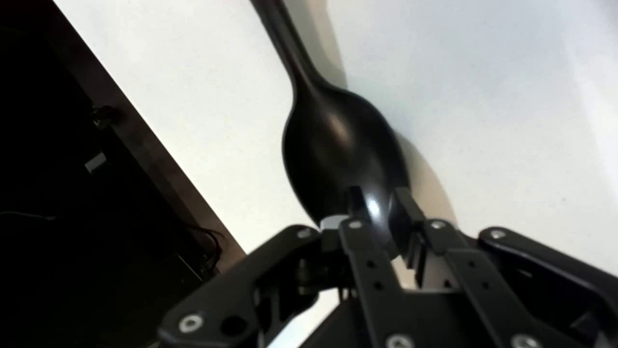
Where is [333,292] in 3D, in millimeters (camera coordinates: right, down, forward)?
(15, 80, 241)

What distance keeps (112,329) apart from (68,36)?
3.145 ft

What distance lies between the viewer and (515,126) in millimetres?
207

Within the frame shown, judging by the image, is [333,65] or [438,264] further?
[333,65]

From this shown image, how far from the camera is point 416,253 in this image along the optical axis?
0.452 feet

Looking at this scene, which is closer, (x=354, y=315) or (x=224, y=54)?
(x=354, y=315)

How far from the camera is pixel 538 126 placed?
0.205 metres

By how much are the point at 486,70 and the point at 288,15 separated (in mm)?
115

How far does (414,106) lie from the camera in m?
0.210

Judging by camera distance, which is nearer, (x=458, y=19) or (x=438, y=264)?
(x=438, y=264)

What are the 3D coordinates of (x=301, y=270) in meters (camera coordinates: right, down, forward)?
(-0.004, 0.031, 0.117)

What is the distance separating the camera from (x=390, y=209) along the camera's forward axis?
178mm

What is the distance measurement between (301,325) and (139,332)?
3.972ft

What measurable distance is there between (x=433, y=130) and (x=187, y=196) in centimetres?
108.2

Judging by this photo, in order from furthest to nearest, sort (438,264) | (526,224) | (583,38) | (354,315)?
(526,224) → (583,38) → (438,264) → (354,315)

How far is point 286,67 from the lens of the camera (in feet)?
0.641

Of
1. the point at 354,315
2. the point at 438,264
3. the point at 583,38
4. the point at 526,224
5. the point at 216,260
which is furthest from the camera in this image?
the point at 216,260

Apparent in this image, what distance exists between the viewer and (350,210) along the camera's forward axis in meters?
0.144

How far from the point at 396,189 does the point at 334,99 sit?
6.3 centimetres

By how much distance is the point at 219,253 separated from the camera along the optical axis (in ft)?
3.925

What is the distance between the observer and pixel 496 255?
0.116 metres

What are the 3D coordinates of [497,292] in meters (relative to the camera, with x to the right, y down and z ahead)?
(0.045, 0.028, 0.086)

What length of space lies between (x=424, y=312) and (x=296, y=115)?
0.137 metres
